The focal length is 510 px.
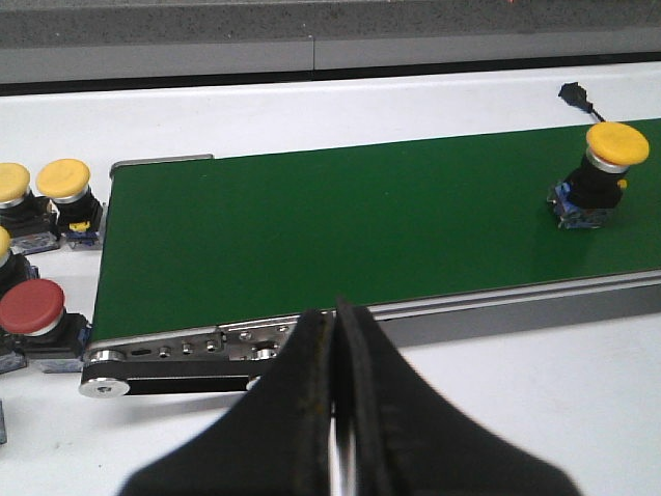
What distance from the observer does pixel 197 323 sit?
32.2 cm

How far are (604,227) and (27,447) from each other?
42.8cm

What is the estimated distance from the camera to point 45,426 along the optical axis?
0.35m

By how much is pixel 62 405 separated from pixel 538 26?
57.0cm

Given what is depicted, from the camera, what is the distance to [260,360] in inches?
13.19

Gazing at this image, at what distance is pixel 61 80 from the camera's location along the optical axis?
0.55 metres

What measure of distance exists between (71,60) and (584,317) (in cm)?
54.4

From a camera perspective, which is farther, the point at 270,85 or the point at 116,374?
the point at 270,85

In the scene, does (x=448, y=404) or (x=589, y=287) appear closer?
(x=448, y=404)

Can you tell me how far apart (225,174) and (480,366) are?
0.24 metres

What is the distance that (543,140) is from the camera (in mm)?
432

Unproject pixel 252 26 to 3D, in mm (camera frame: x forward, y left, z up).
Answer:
(512, 79, 226)

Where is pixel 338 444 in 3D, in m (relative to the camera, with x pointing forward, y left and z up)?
(0.115, -0.002, -0.043)

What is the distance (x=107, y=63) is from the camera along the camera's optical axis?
0.54m

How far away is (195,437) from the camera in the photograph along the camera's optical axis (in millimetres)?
68

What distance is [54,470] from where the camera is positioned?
335mm

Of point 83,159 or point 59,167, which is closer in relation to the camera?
point 59,167

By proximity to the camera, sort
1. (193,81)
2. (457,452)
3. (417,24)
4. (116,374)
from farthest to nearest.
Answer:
1. (193,81)
2. (417,24)
3. (116,374)
4. (457,452)

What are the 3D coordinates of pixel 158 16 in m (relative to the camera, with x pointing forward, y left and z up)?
(0.490, 0.168, 0.226)

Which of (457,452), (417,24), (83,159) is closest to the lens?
(457,452)

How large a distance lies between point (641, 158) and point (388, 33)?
1.013 ft

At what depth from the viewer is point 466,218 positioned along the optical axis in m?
0.38

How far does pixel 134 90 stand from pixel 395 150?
0.32m
